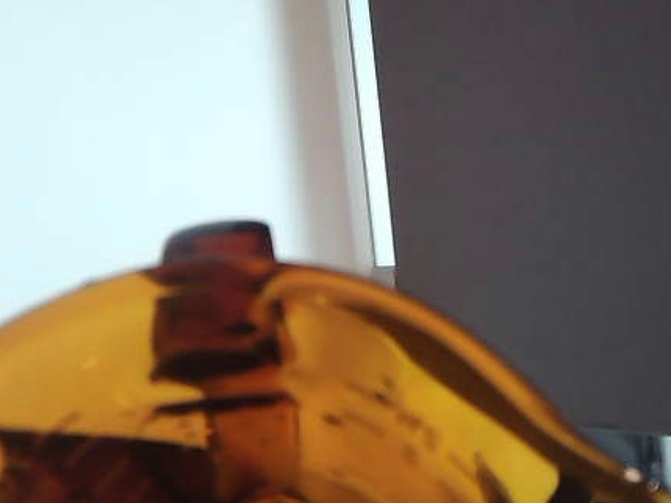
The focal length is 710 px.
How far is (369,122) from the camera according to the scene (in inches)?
21.46

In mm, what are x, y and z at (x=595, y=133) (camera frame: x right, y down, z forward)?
(163, -74, 443)

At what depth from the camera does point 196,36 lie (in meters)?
0.364

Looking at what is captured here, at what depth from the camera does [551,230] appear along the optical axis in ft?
1.535

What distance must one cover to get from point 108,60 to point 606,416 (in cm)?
37.6

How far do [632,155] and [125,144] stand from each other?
0.986ft

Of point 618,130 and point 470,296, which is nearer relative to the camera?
point 618,130

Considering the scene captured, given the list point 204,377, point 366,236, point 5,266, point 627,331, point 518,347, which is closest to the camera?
point 204,377

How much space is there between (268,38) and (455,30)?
0.133 metres

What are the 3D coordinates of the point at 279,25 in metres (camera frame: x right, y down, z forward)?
(-0.035, -0.141, 0.438)

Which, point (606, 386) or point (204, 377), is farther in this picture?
point (606, 386)

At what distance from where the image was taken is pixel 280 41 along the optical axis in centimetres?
43.9

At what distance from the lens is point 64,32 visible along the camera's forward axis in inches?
11.36

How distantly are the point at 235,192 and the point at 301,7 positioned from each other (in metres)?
0.151

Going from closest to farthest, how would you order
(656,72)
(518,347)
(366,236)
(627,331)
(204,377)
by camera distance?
(204,377)
(656,72)
(627,331)
(518,347)
(366,236)

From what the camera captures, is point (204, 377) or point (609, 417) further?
point (609, 417)

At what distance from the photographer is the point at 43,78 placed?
0.279 metres

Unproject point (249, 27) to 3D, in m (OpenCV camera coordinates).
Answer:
(-0.050, -0.131, 0.409)

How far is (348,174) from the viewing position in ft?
1.699

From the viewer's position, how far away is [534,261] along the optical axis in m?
0.478

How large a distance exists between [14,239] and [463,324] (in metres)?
0.328

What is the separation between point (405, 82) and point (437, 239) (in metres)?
0.115

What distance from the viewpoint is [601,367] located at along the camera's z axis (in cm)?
47.0
